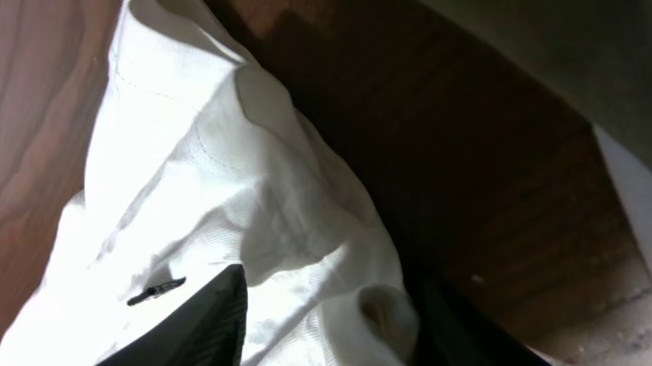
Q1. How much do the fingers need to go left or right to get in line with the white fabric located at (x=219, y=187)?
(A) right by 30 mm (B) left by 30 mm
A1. B

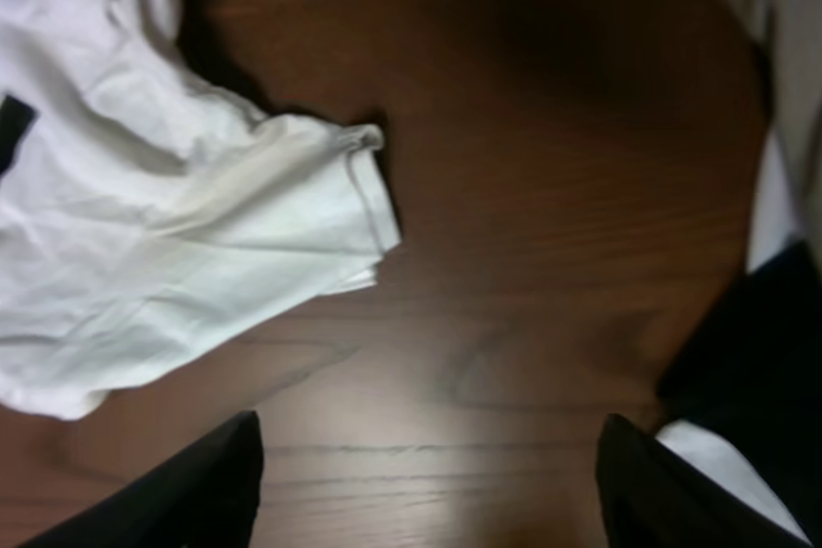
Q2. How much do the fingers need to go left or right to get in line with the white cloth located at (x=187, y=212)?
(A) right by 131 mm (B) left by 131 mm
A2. B

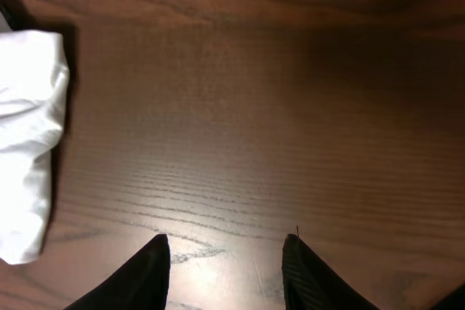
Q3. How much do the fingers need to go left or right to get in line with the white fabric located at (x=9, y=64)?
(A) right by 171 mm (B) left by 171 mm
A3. B

